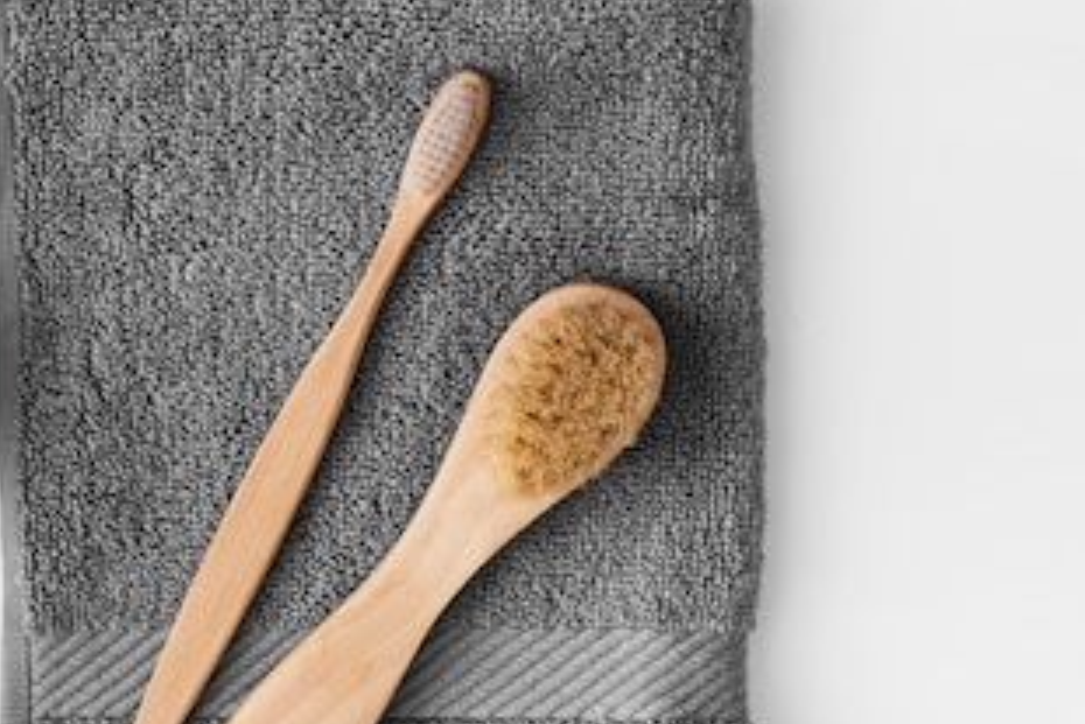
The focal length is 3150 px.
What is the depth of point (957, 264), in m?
0.767
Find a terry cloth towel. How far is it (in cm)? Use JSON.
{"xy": [201, 348], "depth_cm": 75.4}
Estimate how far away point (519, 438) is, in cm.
72.6
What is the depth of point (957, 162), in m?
0.766
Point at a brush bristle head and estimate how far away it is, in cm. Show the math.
Position in the image: (572, 393)
Endpoints: (505, 487), (638, 302)
Apparent size = sqrt((638 - 505)^2 + (487 - 302)^2) = 228 px
Actual size ≈ 5.3 cm
Depth = focal length * actual size / apparent size = 3150 * 5.3 / 228 = 73.2 cm
